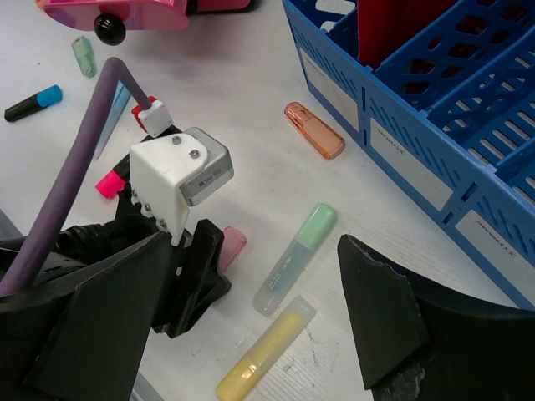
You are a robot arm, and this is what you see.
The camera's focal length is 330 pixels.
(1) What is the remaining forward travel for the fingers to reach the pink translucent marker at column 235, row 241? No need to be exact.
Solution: Around 11 centimetres forward.
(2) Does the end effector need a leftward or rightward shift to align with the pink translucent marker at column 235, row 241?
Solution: Left.
